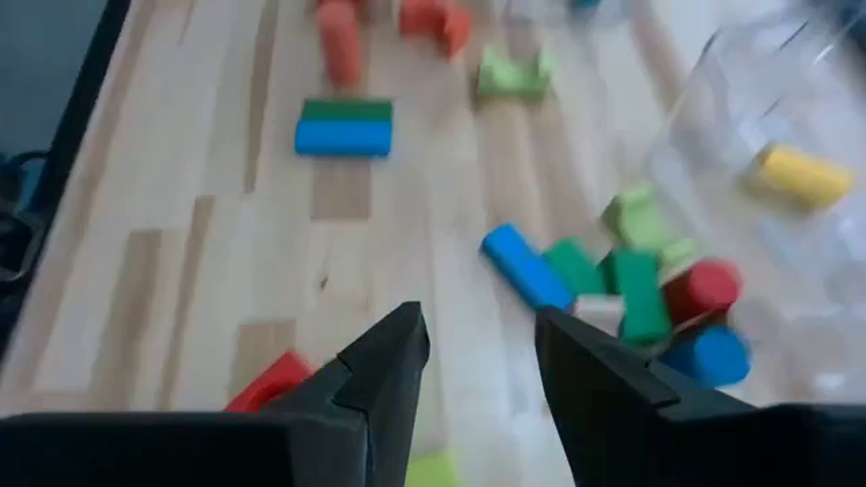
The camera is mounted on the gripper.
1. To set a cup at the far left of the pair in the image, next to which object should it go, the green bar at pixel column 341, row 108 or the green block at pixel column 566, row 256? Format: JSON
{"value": "the green bar"}
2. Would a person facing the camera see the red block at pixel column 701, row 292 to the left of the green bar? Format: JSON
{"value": "yes"}
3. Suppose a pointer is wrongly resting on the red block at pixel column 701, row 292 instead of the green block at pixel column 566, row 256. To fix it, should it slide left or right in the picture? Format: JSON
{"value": "left"}
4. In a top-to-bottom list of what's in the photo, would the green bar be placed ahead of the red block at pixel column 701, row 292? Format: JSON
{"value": "yes"}
